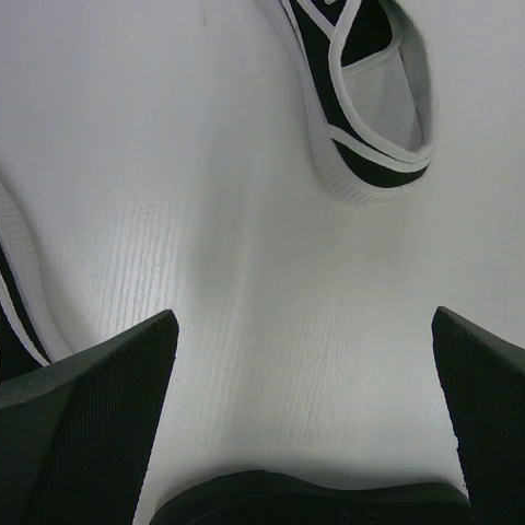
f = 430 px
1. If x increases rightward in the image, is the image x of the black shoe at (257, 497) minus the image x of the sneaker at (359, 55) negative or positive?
negative
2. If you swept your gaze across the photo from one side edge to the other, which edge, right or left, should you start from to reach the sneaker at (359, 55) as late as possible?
left
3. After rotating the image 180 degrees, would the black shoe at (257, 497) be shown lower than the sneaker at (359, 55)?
no
